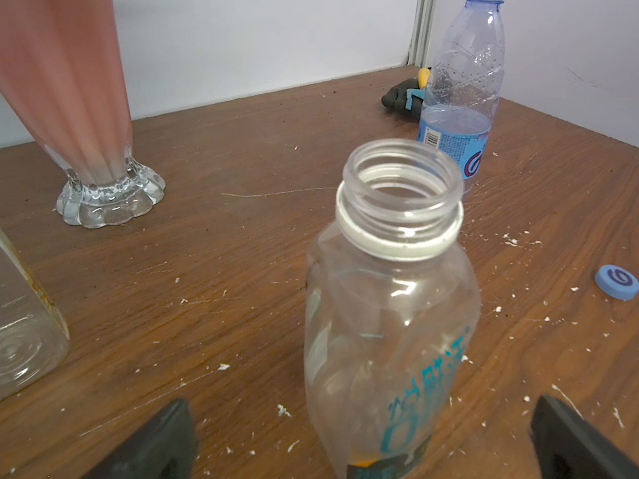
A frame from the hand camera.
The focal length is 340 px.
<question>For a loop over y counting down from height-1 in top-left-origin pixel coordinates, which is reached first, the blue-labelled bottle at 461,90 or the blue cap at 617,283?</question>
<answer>the blue cap</answer>
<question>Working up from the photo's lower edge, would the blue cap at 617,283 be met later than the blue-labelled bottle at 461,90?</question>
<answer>no</answer>
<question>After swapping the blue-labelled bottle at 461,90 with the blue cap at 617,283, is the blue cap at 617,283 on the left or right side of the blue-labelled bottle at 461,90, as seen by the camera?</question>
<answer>left</answer>
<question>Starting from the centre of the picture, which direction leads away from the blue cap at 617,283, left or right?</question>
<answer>left</answer>
